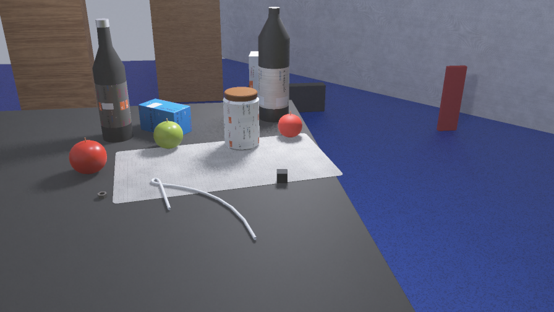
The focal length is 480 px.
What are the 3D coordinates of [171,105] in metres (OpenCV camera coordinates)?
(-0.281, -0.135, 1.271)

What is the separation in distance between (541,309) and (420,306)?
0.449 m

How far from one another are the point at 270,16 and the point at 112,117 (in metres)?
0.489

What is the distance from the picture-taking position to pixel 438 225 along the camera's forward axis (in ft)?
7.597

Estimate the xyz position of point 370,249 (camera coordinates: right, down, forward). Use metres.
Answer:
(0.157, 0.157, 0.802)

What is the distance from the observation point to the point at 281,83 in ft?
4.342

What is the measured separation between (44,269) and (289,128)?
0.667 meters

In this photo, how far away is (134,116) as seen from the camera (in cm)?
140.7

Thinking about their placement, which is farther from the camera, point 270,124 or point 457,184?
point 457,184

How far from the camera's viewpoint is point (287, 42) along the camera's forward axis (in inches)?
50.92

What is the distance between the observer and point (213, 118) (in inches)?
54.78

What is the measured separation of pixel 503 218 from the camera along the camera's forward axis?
2372mm

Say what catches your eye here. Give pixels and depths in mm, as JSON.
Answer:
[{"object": "box", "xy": [162, 111], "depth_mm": 1238}, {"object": "bottle", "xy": [273, 68], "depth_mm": 1301}]

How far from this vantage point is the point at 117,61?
116.0 cm

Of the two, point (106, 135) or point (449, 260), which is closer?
point (106, 135)

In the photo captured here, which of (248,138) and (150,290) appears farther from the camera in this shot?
(248,138)

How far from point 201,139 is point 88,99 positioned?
1.240m

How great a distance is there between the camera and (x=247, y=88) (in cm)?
117.8
